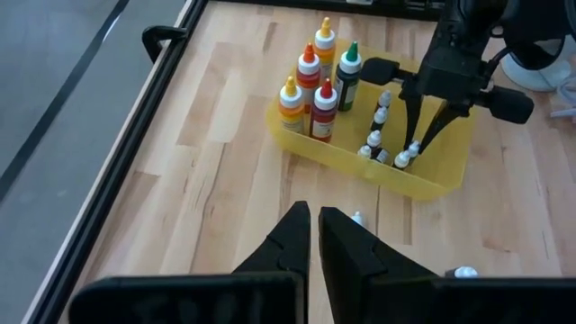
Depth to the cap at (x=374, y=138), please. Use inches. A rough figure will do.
16 in
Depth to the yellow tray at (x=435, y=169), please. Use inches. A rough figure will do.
16 in
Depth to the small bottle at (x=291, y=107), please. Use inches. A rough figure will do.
14 in
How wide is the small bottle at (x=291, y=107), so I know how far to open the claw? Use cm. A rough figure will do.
3 cm
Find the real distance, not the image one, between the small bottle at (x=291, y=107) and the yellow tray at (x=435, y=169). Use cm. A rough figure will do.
23 cm
